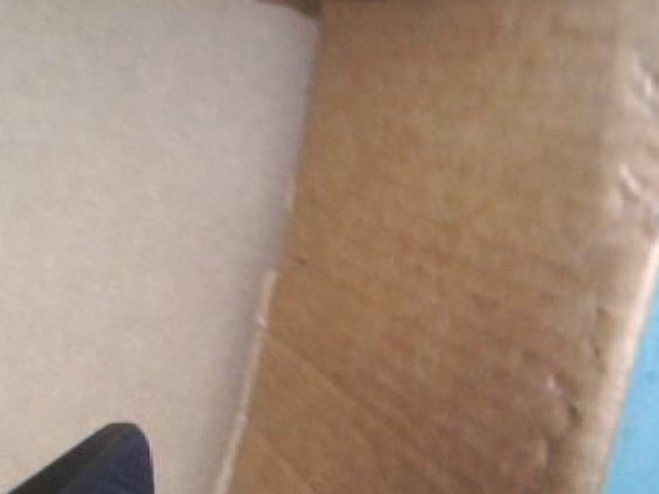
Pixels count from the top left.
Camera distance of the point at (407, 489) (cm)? Approximately 13.2 cm.
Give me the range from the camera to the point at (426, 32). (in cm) It's 14.4 cm away.
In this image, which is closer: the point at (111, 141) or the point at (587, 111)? The point at (587, 111) is closer to the camera.
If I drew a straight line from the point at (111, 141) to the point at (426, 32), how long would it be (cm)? approx 10.0 cm
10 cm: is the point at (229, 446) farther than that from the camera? yep
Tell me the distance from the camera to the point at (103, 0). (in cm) Maybe 21.1 cm.
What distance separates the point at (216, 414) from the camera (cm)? Looks like 21.8 cm.
